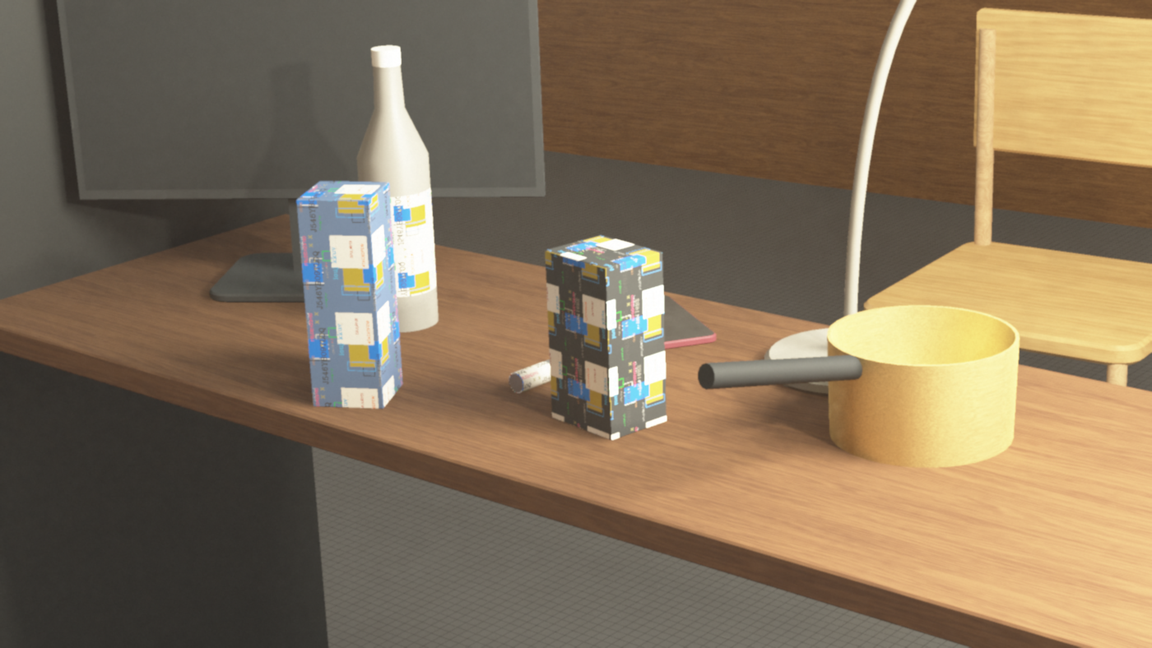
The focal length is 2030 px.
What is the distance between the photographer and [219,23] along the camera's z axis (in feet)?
7.522

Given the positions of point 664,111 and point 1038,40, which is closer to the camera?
point 1038,40

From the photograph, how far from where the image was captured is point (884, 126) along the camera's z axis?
17.864ft

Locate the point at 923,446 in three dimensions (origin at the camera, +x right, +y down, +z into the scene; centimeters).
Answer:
(30.2, 10.6, 176.9)

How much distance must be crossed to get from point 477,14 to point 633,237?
294.8cm

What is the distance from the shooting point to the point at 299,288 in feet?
7.617

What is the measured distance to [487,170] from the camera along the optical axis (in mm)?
2311

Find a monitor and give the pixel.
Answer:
(294, 103)

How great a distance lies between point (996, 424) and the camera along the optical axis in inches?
70.31

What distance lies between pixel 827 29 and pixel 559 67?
91.0cm

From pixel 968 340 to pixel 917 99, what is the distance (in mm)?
3571

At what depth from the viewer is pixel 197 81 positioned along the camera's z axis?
7.601 ft

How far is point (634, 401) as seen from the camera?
1.872m

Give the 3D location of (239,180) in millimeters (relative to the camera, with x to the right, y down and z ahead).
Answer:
(-388, -166, 2349)

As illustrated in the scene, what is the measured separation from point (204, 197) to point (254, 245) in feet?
0.608

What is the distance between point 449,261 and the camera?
8.004ft

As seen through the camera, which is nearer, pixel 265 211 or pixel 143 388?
pixel 143 388

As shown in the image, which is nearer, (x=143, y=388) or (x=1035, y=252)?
(x=143, y=388)

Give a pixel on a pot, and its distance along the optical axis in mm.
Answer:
(903, 395), 1758 mm
